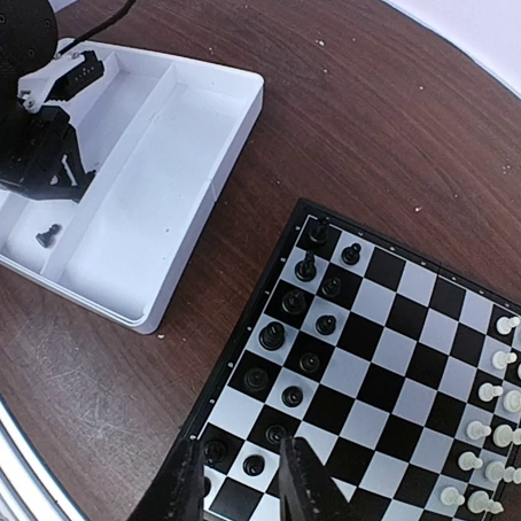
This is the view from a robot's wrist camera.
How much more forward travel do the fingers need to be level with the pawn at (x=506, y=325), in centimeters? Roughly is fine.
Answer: 17 centimeters.
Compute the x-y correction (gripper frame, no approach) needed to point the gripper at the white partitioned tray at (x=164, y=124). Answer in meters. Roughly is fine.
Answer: 0.08 meters left, 0.05 meters up.
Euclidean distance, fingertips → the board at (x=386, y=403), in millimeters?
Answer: 224 millimeters.
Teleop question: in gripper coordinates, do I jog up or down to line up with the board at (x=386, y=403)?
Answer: Down.
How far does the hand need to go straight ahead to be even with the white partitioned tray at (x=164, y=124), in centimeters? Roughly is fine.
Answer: 35 centimeters.
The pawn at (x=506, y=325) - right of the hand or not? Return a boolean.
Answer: True
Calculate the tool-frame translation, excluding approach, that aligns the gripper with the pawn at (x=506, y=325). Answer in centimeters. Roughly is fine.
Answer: 24 centimeters right, 9 centimeters down.
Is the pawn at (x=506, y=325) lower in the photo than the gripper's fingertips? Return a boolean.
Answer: False.
